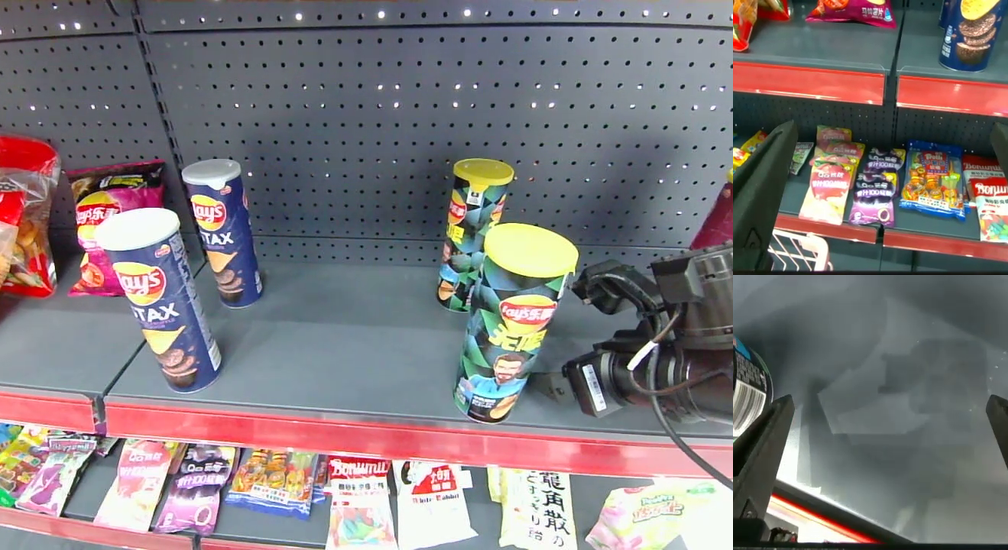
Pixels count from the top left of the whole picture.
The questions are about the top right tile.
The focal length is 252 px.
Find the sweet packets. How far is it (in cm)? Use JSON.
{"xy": [877, 187], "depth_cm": 65.9}
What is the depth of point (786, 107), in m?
0.765
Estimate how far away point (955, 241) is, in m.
0.585
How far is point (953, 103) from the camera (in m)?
0.320
